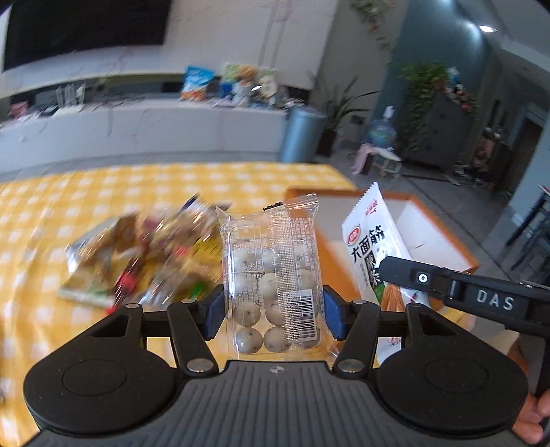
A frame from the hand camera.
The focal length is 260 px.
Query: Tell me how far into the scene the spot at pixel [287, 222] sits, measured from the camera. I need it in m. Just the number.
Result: 0.14
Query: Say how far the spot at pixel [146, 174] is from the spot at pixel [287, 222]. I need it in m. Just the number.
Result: 0.50
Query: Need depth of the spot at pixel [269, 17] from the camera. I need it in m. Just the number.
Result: 1.33
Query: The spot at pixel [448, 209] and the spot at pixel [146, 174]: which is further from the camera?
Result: spot at pixel [448, 209]
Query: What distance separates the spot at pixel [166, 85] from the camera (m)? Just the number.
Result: 1.42
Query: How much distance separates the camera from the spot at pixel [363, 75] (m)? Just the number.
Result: 1.91
